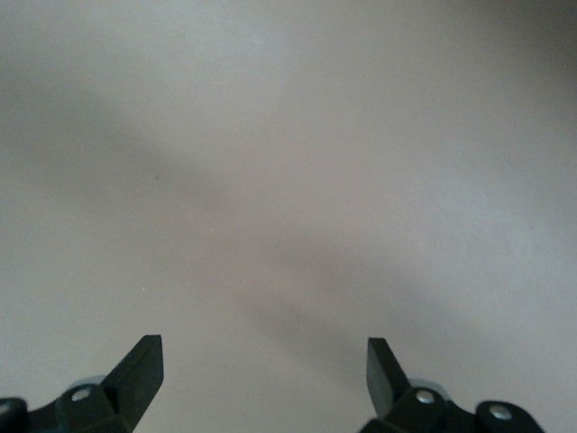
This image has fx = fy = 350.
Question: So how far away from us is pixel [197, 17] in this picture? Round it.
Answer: I'd estimate 32 cm.

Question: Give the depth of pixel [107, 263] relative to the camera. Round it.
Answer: Its depth is about 37 cm.

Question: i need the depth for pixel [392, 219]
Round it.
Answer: 36 cm.

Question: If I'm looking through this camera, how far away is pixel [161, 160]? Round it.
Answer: 35 cm, roughly.

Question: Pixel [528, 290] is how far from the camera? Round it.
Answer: About 37 cm from the camera.

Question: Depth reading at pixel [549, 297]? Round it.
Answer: Roughly 37 cm.

